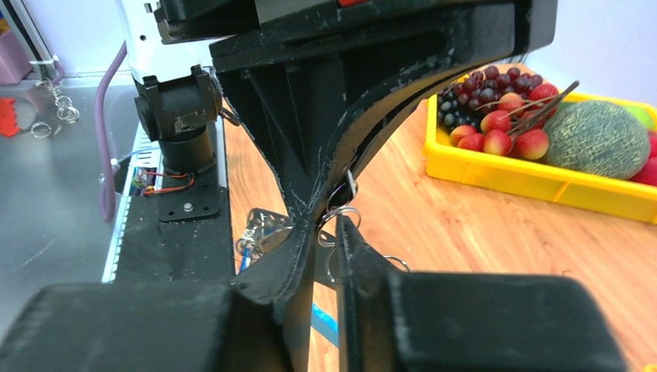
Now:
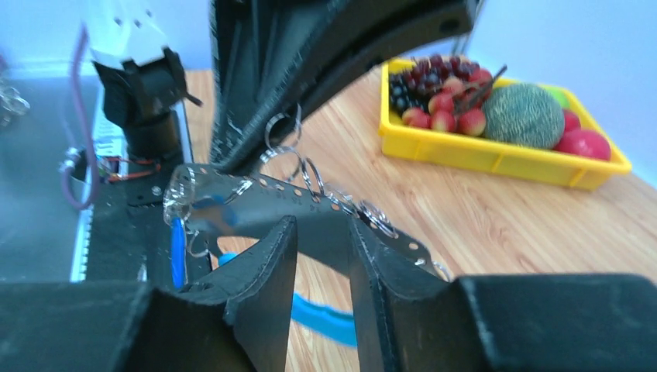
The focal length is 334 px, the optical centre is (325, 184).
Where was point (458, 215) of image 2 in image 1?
[511, 250]
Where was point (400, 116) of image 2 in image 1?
[449, 134]
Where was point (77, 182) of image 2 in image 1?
[114, 194]
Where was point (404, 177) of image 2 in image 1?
[451, 203]
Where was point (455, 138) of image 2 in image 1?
[511, 162]
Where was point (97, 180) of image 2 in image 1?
[133, 193]
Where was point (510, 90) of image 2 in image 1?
[582, 108]
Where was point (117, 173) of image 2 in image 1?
[153, 186]
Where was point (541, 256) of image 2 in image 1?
[614, 308]
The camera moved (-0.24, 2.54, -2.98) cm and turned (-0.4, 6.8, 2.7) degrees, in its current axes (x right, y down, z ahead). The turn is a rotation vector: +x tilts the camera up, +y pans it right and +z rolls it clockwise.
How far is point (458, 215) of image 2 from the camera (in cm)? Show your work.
Match in image 1: (511, 250)
Lens distortion: small
With the camera's turn undone = (511, 250) rotated by (0.4, -6.8, -2.7) degrees = (465, 237)
Parallax in y = 237 − 215 = 22 px
Pixels from centre = 237 − 184 = 53 px
Depth = (focal length × move down − pixels from centre × move ahead) ÷ parallax = (334 × 2.54 − 53 × (-2.98)) ÷ 22 = (848.36 − (-157.94)) ÷ 22 = 1006.3 ÷ 22 = 45.7 cm
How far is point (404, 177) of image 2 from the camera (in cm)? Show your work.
Match in image 1: (451, 203)
Lens distortion: small
With the camera's turn undone = (451, 203) rotated by (0.4, -6.8, -2.7) degrees = (408, 195)
Parallax in y = 195 − 177 = 18 px
Pixels from centre = 195 − 184 = 11 px
Depth = (focal length × move down − pixels from centre × move ahead) ÷ parallax = (334 × 2.54 − 11 × (-2.98)) ÷ 18 = (848.36 − (-32.78)) ÷ 18 = 881.14 ÷ 18 = 49.0 cm
